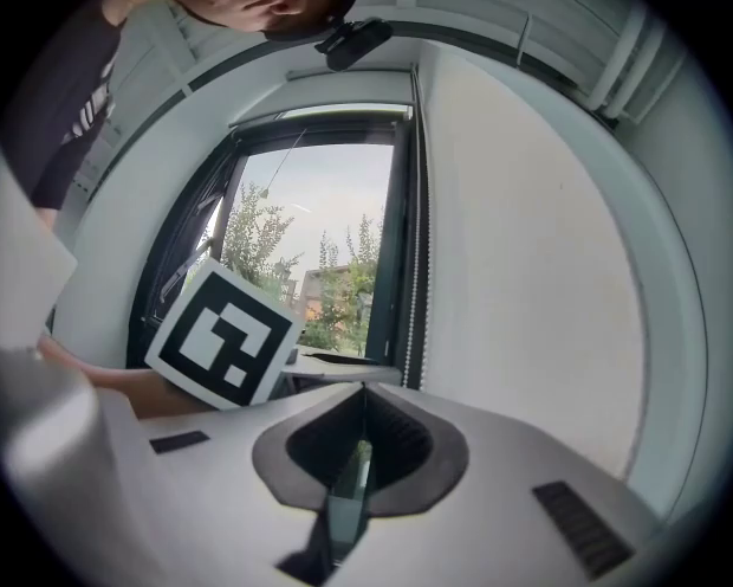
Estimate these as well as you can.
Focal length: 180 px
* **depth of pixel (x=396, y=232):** 32 centimetres.
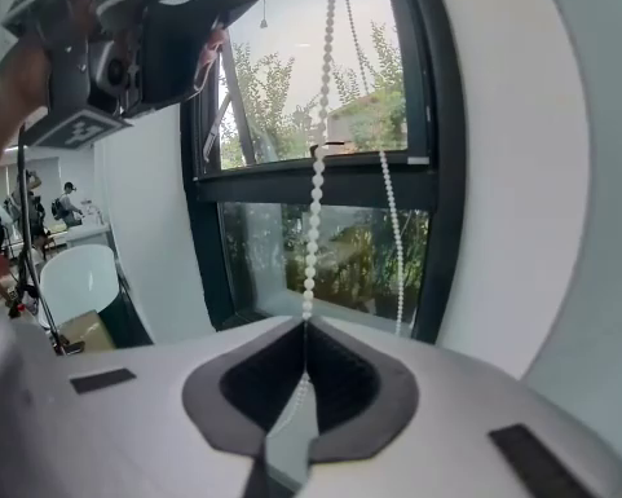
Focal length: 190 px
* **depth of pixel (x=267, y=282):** 90 centimetres.
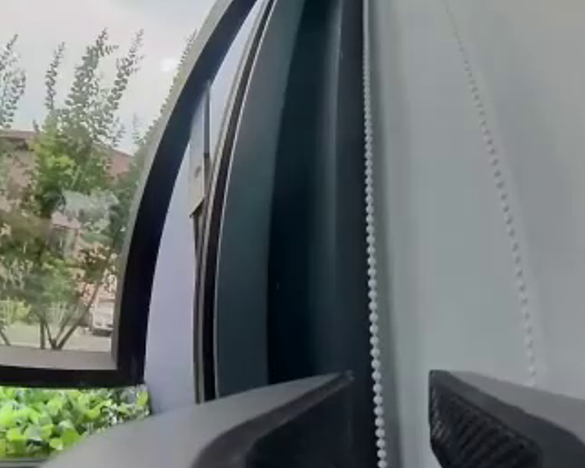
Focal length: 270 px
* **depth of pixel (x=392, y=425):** 14 centimetres.
